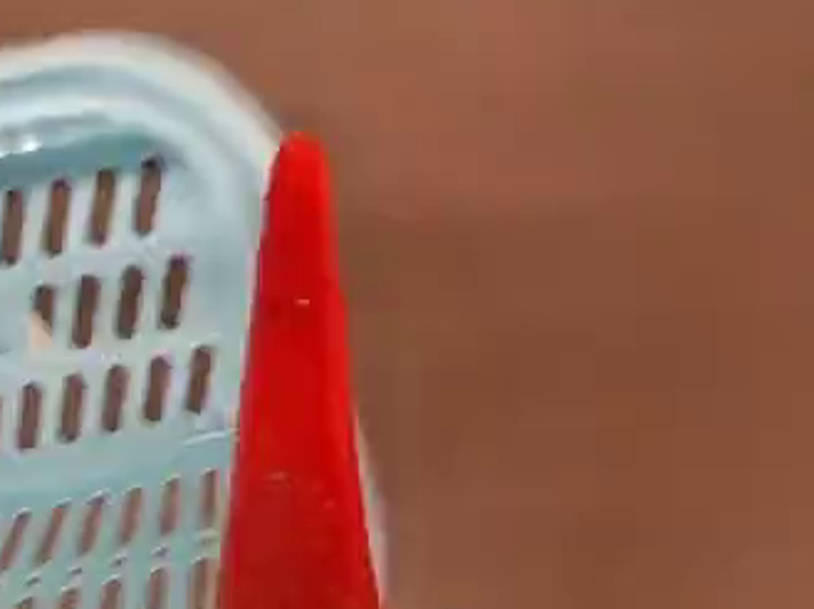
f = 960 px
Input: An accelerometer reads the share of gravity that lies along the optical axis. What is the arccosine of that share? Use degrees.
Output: About 17°
